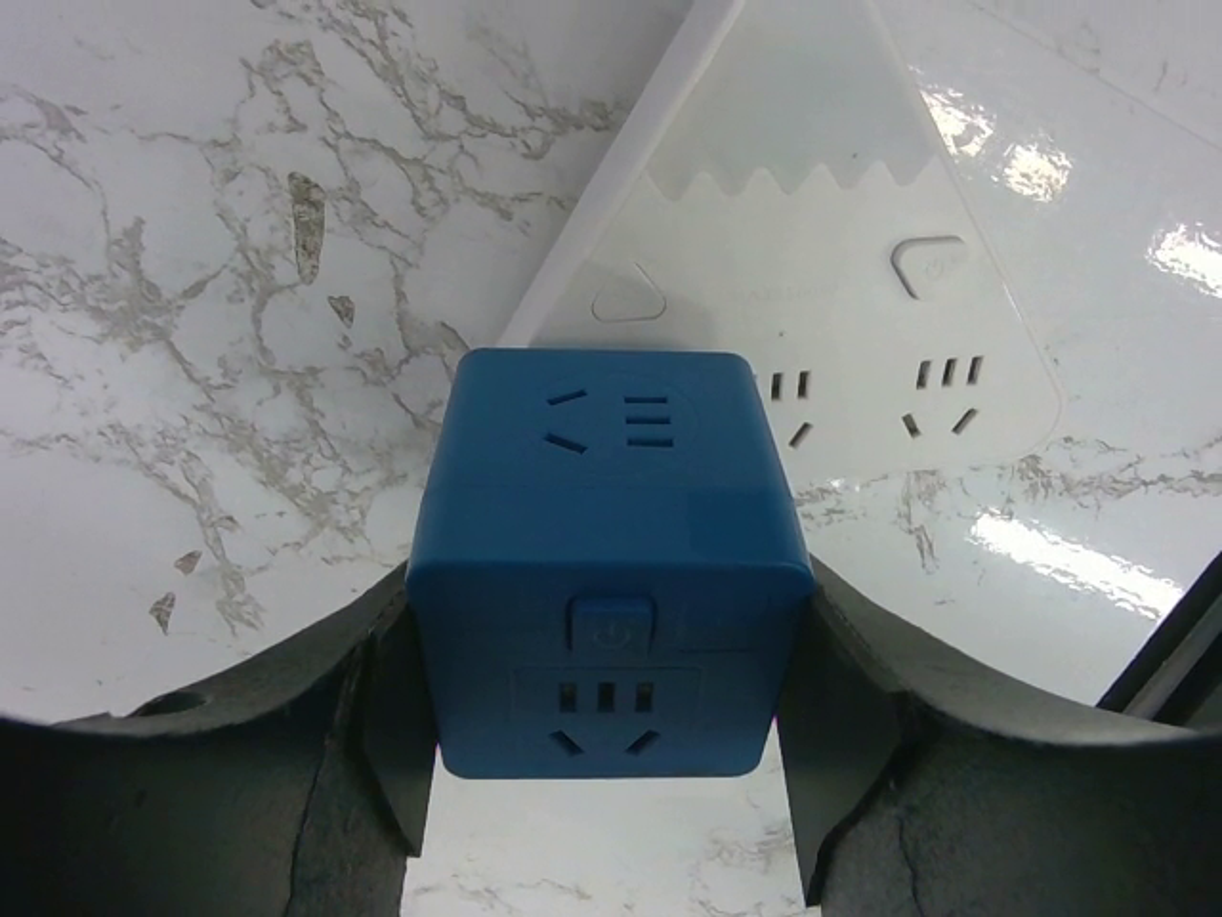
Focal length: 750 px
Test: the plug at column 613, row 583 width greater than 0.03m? Yes
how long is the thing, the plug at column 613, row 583 0.078m
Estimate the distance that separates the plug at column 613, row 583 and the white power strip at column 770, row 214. 0.089m
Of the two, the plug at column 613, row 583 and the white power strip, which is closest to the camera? The plug
